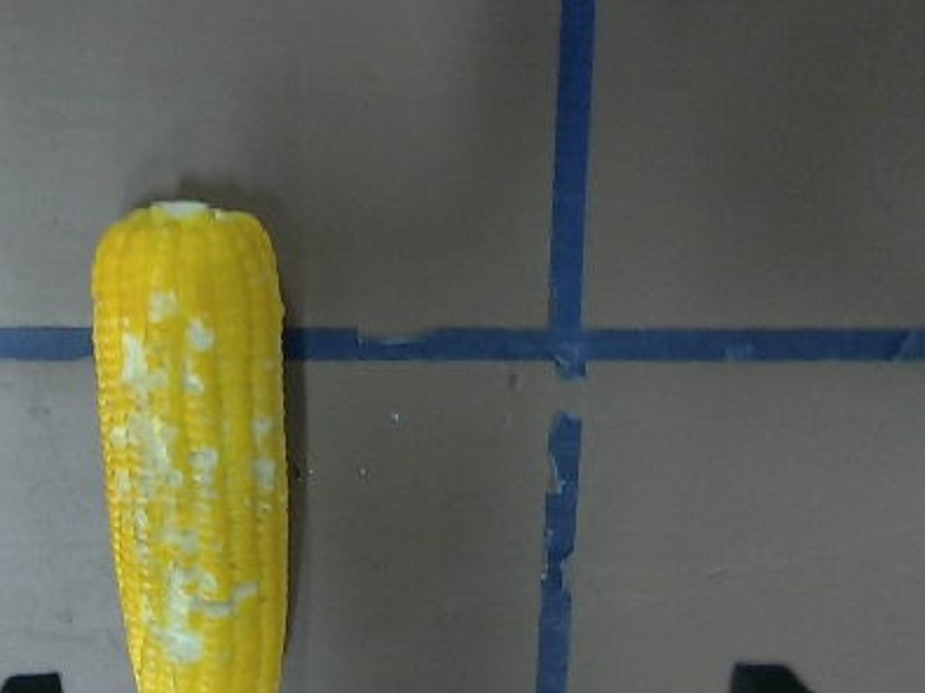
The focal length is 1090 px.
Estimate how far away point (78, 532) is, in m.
0.330
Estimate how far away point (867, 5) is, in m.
0.310
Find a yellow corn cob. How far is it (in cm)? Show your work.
Position in the image: (186, 268)
Opposite edges: (110, 519), (286, 512)
Size in pixels = √((286 − 110)² + (519 − 512)²) = 176 px
Real size ≈ 4.7 cm
Depth = focal length × real size / size in pixels = 1090 × 4.7 / 176 = 29.1 cm
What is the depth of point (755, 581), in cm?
34.2
